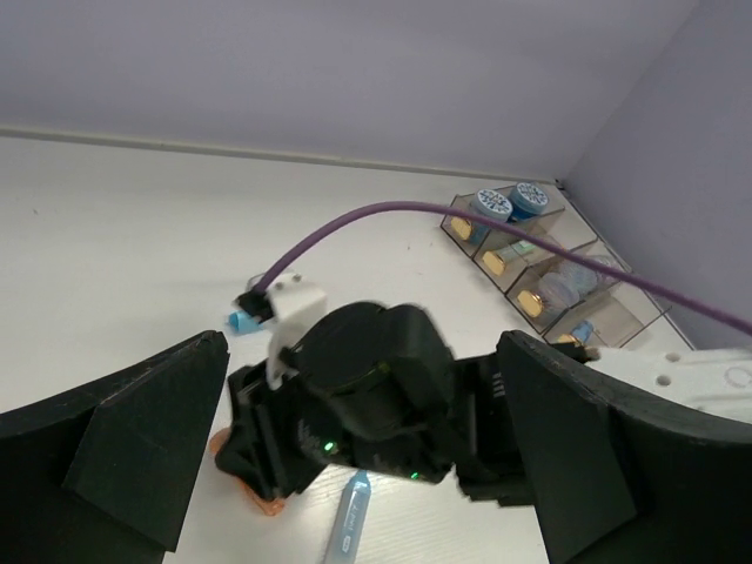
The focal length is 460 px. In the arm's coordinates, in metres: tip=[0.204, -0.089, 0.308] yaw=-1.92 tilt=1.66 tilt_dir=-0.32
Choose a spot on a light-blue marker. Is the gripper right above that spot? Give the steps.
Light-blue marker: at (356, 494)
Going straight down, the gripper lands: below the image
Gap right in the image ≈ 0.083 m
Gap up in the image ≈ 0.061 m
Image right, in the arm's axes = (cos(yaw), sin(yaw)) = (cos(-1.92), sin(-1.92)) = (-0.342, -0.940)
Image up, in the arm's axes = (-sin(yaw), cos(yaw)) = (0.940, -0.342)
Move = gap right * image right + gap up * image up = 0.083 * (-0.342, -0.940) + 0.061 * (0.940, -0.342) = (0.029, -0.099) m
New position = tip + move = (0.204, -0.089) + (0.029, -0.099) = (0.233, -0.188) m
Distance to move = sqrt(0.029^2 + (-0.099)^2) = 0.103 m
Lined up (within 0.02 m)? 0.103 >= 0.02, so no
